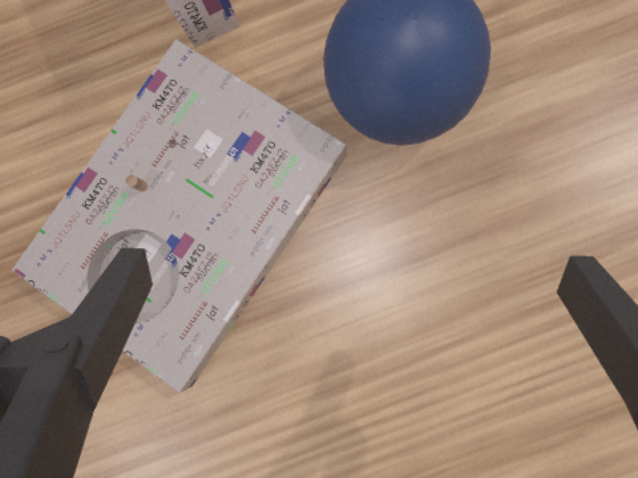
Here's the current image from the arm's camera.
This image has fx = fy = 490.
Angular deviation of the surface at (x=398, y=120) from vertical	25°
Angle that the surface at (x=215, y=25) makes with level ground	90°
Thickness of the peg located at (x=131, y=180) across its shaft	0.005 m
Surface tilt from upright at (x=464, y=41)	54°
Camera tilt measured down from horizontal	82°
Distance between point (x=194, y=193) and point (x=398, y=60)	0.104 m
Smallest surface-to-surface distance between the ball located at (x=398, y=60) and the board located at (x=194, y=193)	0.008 m
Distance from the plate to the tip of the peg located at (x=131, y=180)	0.011 m
